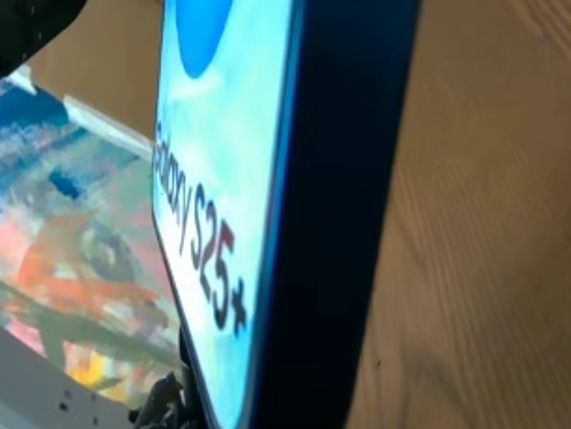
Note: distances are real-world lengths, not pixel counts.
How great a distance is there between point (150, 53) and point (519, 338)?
0.650m

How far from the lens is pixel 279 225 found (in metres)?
0.042

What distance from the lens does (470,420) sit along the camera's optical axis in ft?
1.363

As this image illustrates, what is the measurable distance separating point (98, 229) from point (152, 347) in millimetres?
292

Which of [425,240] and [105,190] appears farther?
[105,190]

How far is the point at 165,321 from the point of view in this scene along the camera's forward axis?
115.9cm

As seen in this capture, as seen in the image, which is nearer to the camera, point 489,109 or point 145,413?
point 145,413

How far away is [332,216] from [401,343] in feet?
1.600

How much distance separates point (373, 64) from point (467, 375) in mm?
430

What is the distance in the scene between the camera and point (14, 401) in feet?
1.254

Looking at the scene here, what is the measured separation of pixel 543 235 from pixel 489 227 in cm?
5.3

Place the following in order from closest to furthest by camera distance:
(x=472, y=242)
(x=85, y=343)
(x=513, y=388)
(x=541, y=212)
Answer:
(x=513, y=388)
(x=541, y=212)
(x=472, y=242)
(x=85, y=343)

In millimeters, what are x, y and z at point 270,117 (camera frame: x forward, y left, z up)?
(43, 1, 7)

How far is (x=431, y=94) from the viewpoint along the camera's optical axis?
0.664m

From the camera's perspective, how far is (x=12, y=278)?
1.087 m

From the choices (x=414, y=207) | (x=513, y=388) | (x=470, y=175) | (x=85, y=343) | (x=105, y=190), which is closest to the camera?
(x=513, y=388)

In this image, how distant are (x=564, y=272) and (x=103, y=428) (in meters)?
0.327

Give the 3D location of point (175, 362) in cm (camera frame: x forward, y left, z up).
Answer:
(121.9, 22.6, -30.0)

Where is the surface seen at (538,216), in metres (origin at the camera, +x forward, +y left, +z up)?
(0.455, -0.173, -0.001)

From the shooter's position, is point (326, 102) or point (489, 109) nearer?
point (326, 102)

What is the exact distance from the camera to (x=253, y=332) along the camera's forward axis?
4.4cm

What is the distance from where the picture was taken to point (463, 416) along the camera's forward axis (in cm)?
42.1

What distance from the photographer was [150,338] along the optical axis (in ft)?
3.879
